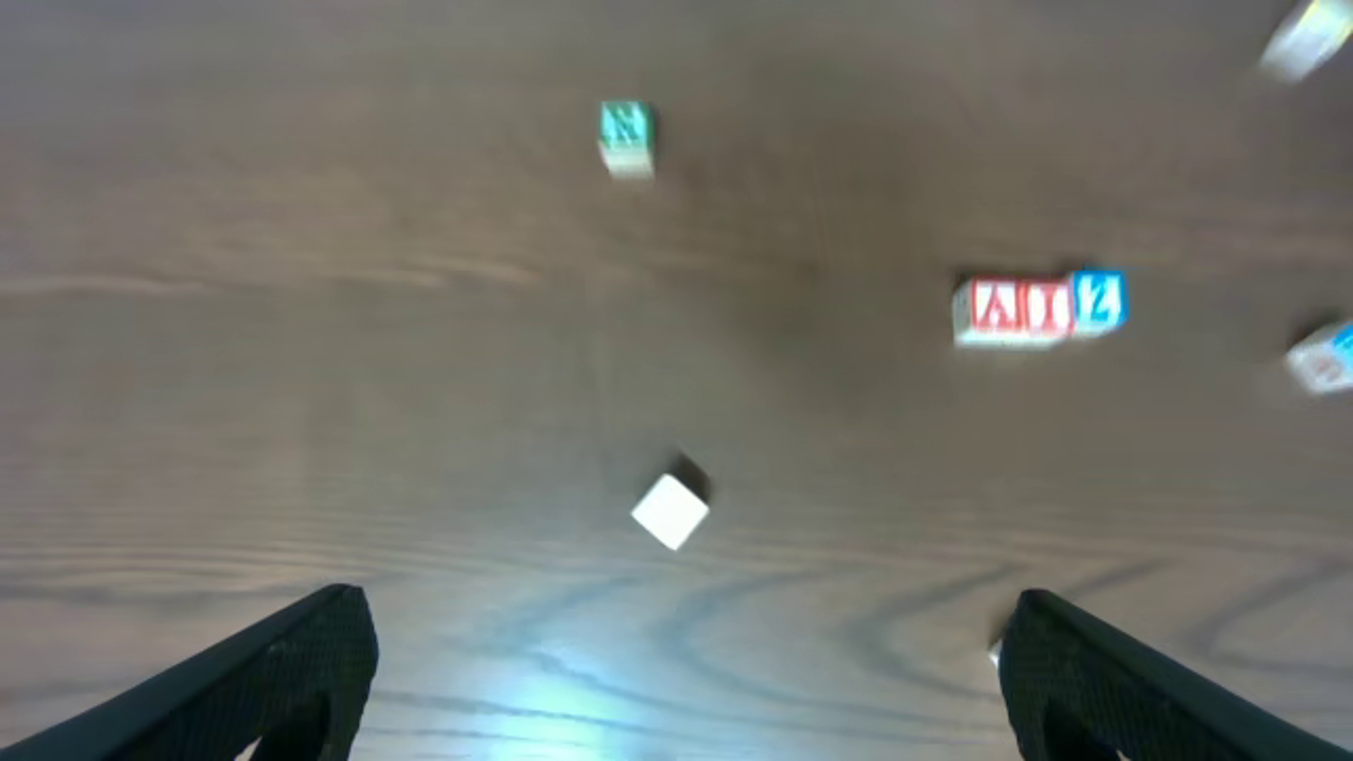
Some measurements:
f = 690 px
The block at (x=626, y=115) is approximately 3 cm in width.
